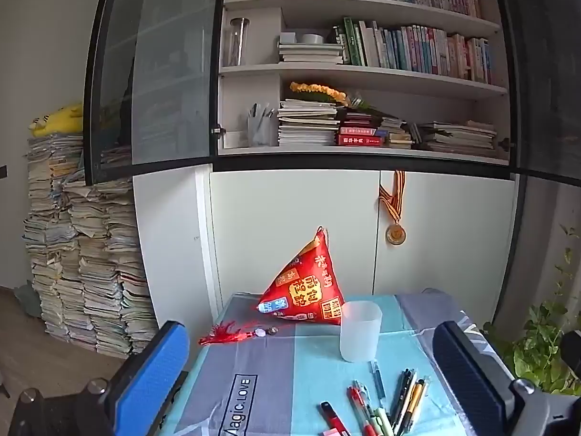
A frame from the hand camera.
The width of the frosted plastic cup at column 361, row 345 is 6.6 centimeters.
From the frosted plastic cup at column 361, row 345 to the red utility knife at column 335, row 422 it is 15.7 centimeters.
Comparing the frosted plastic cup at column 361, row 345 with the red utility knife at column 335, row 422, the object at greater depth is the frosted plastic cup.
